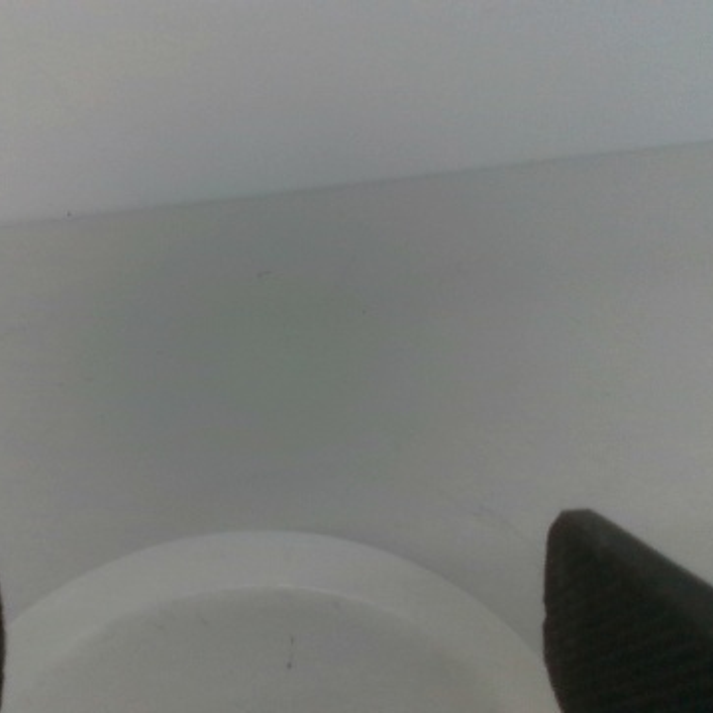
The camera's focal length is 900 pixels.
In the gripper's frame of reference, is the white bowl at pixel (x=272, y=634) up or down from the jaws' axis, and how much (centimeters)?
12.6 centimetres down.

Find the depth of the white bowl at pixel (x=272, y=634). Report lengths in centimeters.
30.6 centimetres.

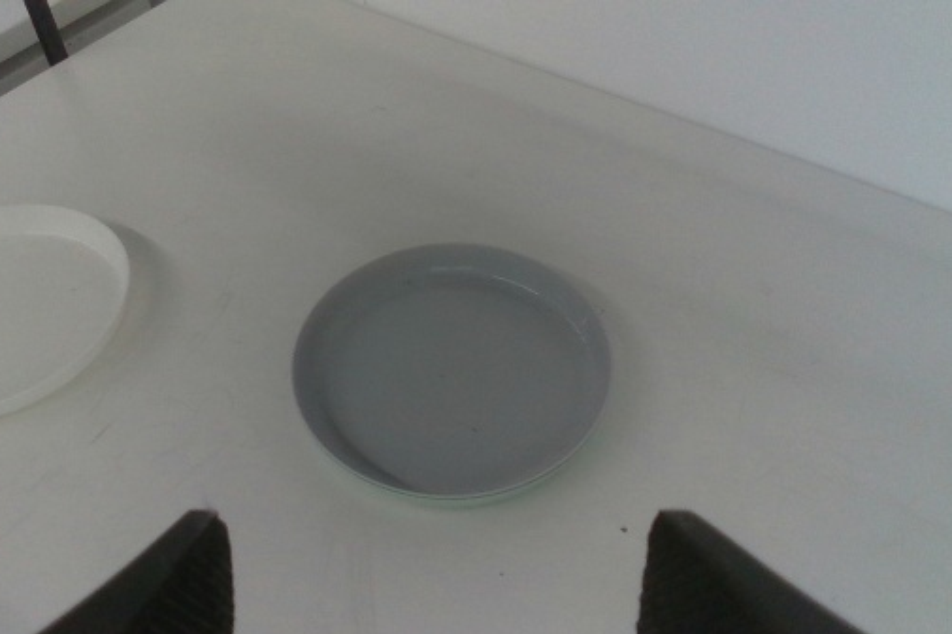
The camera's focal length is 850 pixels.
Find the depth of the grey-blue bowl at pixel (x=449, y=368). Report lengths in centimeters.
51.1 centimetres.

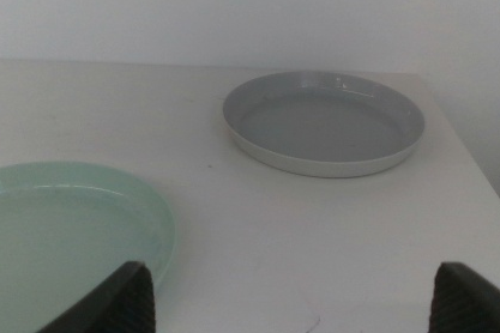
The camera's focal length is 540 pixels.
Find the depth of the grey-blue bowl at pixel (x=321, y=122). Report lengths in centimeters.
52.2 centimetres.

